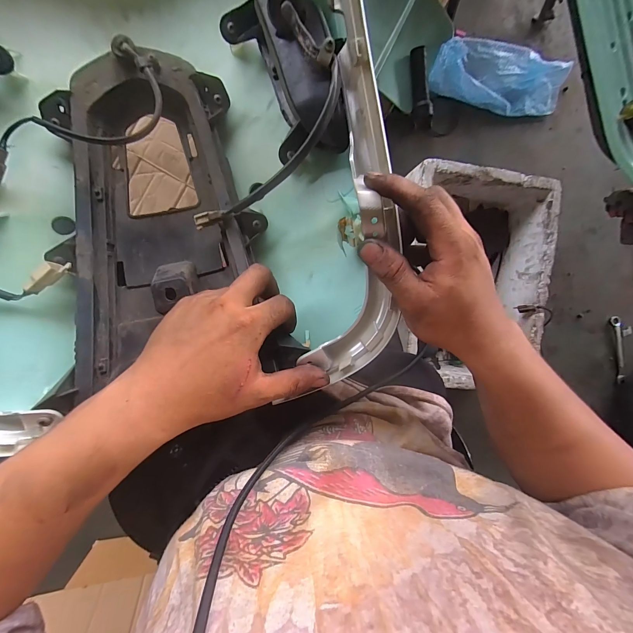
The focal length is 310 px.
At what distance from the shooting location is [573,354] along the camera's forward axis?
33.39 inches

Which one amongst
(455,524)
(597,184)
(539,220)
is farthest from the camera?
(597,184)

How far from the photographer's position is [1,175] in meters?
0.280

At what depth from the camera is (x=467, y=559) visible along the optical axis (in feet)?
0.563

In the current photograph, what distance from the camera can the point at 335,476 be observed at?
0.744ft

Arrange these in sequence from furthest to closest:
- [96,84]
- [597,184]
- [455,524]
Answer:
[597,184]
[96,84]
[455,524]

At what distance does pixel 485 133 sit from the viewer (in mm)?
770

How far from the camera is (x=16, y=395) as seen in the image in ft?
0.830

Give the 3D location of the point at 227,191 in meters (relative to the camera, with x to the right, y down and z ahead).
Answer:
(-0.086, -0.120, 0.302)

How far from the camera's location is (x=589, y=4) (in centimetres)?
41.9

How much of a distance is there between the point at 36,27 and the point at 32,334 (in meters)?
0.301

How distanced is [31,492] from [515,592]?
0.897 feet

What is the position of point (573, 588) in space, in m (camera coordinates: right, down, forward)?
(0.128, 0.135, 0.155)

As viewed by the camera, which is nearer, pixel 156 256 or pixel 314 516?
pixel 314 516

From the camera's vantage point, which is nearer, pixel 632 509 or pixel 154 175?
pixel 632 509

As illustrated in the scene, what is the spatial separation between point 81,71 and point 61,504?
37.3 cm

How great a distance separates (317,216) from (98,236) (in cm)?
20.6

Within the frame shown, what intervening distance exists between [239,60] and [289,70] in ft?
0.384

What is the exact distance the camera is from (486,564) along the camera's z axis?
0.550ft

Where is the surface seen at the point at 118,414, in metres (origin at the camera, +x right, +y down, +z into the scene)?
(-0.127, 0.063, 0.200)

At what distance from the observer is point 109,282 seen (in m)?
0.292

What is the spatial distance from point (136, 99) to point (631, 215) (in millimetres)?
867

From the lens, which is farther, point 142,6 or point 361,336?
point 142,6
